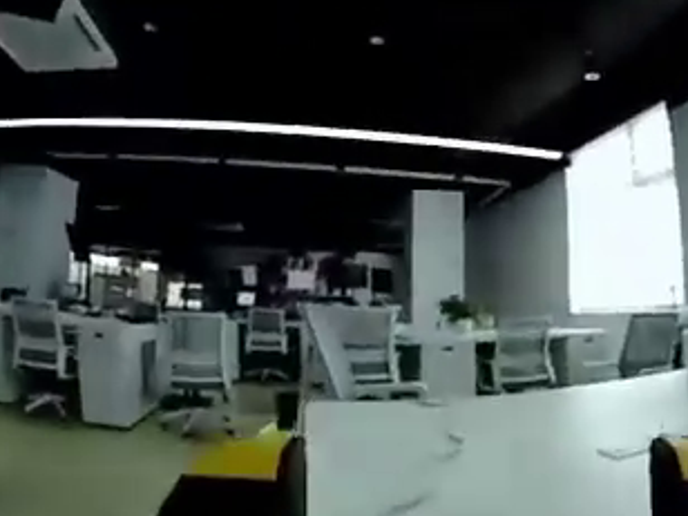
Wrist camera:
### I need the actual distance from the surface at column 590, row 338 to the surface at column 233, row 255, not the on-screen one.
Measured point to point, the surface at column 590, row 338 and the surface at column 233, row 255 are 399 cm apart.

### Depth reading at the surface at column 497, row 103?
By my estimate, the surface at column 497, row 103 is 382 cm from the camera.

### At what distance from the camera does the surface at column 407, row 367 appear?
In camera coordinates, the surface at column 407, row 367 has a depth of 346 cm.

### Which is farther from the spot the photo was taken from, the surface at column 606, row 148 or the surface at column 126, row 443?
Of the surface at column 606, row 148 and the surface at column 126, row 443, the one with the larger depth is the surface at column 606, row 148.

